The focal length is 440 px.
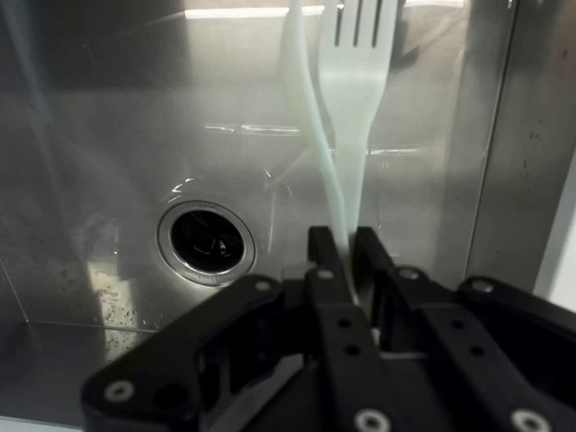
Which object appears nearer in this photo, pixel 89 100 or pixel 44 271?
pixel 89 100

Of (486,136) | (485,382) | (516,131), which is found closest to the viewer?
(485,382)

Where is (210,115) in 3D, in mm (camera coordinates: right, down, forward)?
(-75, -98, 425)

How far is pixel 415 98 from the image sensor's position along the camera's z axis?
392 millimetres

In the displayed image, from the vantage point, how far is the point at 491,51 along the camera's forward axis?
1.201ft

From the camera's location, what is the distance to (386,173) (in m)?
0.432

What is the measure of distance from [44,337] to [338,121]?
57.8cm

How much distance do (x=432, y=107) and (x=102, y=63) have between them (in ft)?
1.012

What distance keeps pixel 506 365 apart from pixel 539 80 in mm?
265

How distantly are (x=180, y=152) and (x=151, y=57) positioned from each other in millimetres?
95

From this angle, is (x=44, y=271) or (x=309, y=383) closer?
(x=309, y=383)

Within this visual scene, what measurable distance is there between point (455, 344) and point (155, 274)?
49.2 centimetres

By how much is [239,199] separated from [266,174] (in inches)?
1.69

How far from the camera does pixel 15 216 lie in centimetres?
52.0

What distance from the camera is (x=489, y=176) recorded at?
15.90 inches

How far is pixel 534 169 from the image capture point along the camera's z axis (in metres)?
0.291

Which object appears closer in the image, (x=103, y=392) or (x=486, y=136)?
(x=103, y=392)

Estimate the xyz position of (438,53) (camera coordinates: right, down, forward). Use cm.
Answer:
(12.3, -13.4, 37.1)

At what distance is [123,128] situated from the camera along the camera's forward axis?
1.458 ft

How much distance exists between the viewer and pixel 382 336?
0.135m

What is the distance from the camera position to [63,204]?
0.504 meters

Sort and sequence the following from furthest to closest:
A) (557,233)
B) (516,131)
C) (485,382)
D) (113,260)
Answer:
1. (113,260)
2. (516,131)
3. (557,233)
4. (485,382)

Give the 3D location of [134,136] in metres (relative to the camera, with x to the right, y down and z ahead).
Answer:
(-0.160, -0.082, 0.447)
